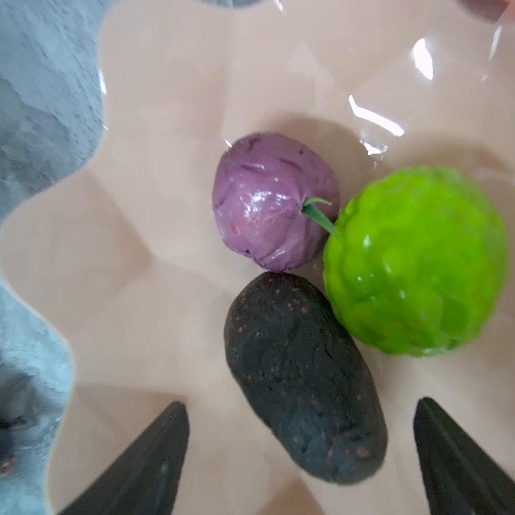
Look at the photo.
<question>If the robot finishes with the bright green bumpy fruit at x=417, y=252 and moves on to the dark bumpy avocado, is its sideways motion in the image to the right or left? Return JSON.</question>
<answer>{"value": "left"}</answer>
<question>If this camera image were flipped horizontally once, which side of the bright green bumpy fruit at x=417, y=252 would the purple fruit at x=273, y=173 be on: left or right? Return JSON.</question>
<answer>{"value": "right"}</answer>
